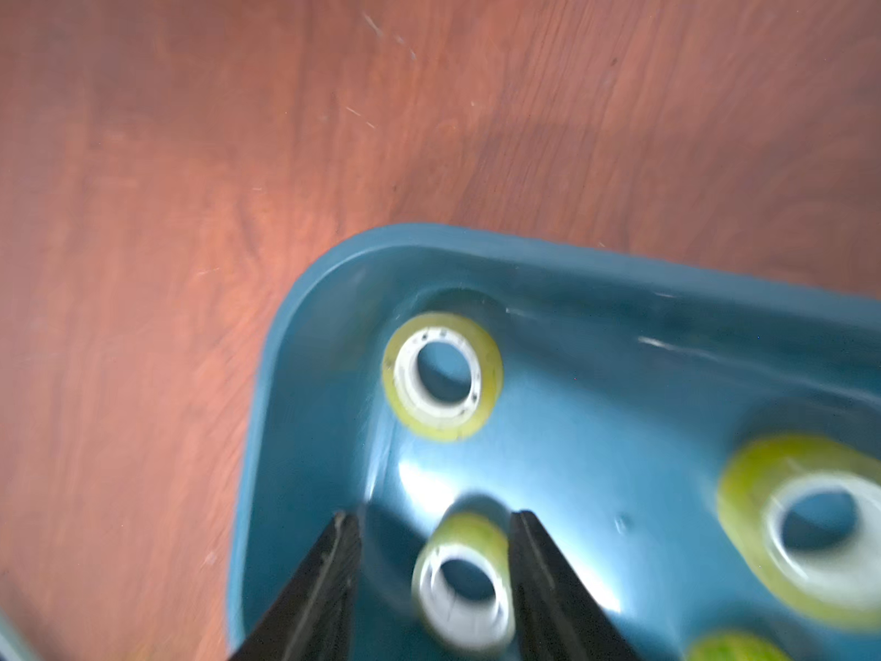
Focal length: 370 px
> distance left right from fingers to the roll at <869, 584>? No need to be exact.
It comes to 0.12 m right.
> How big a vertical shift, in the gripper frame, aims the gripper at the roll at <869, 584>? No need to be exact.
Nudge it 0.02 m down.
